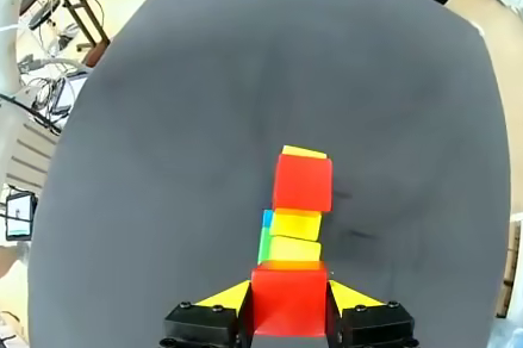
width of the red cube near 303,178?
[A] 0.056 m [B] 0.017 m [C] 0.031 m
C
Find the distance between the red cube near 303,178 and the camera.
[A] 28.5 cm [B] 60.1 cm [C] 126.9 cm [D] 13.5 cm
D
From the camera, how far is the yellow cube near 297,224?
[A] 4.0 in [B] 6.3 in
B
